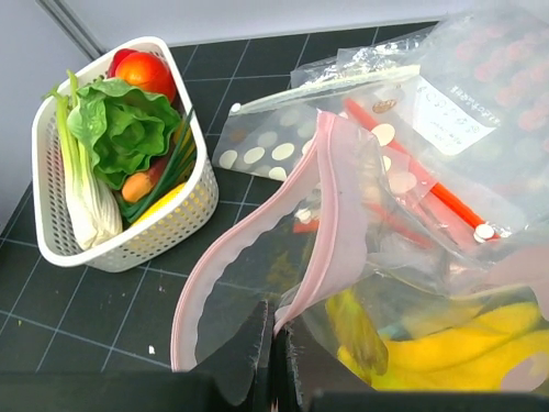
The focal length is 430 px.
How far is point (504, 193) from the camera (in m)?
0.42
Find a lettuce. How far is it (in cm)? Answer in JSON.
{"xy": [123, 123], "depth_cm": 46.8}
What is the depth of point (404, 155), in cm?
45.2
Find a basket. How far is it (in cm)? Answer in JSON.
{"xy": [157, 233], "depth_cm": 49.1}
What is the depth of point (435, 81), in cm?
49.2
